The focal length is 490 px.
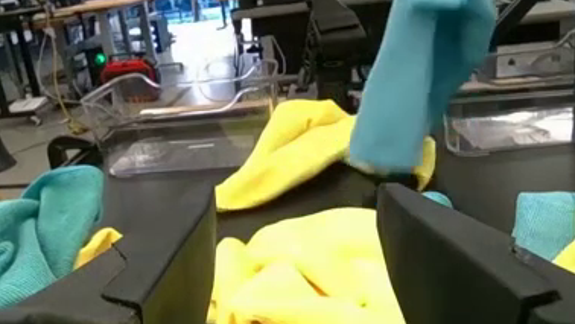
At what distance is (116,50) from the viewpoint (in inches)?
183.54

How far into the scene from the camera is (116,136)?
25.67 inches

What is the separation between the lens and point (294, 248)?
32.6 centimetres

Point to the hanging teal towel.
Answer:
(434, 2)

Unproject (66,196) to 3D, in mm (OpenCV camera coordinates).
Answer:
(-177, 28, 385)

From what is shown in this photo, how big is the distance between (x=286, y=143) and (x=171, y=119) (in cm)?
17.5

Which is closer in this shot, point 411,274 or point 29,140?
point 411,274

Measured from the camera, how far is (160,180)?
619 millimetres

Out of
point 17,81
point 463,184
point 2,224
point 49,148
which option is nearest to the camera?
point 2,224

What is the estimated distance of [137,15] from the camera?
4.791 meters

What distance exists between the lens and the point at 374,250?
0.303 meters

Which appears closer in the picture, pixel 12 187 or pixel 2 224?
pixel 2 224

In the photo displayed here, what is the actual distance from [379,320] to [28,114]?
4456mm

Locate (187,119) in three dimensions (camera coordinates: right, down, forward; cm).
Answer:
(-13.0, -5.5, 62.9)

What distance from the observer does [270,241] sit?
34.9 centimetres

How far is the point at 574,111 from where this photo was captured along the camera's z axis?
1.871 ft

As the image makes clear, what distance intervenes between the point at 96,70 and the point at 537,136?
4637mm

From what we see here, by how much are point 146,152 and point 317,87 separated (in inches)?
10.70
